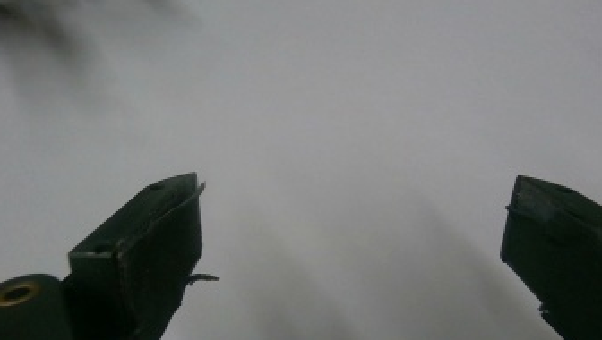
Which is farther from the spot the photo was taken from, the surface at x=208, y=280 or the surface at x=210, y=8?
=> the surface at x=210, y=8
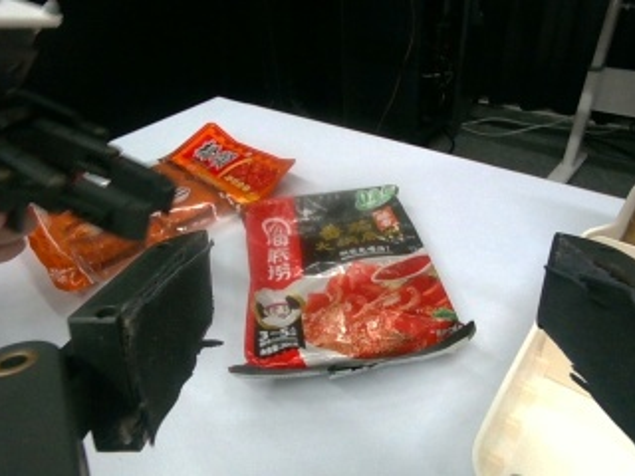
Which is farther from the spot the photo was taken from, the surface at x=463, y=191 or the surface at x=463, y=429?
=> the surface at x=463, y=191
